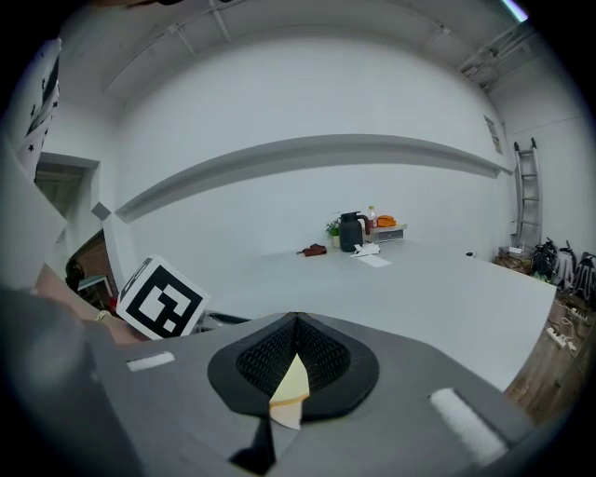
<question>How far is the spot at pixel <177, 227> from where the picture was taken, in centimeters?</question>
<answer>Estimated at 100.5 centimeters.</answer>
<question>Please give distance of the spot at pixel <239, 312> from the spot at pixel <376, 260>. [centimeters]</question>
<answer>Looks like 55.7 centimeters.</answer>
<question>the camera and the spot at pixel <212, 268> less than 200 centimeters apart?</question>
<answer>Yes.</answer>
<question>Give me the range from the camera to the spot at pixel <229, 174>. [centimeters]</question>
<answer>Somewhere near 93.6 centimeters.</answer>
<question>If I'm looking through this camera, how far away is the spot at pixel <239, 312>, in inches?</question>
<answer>About 13.4 inches from the camera.</answer>
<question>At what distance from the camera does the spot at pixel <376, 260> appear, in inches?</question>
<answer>Somewhere near 22.2 inches.</answer>
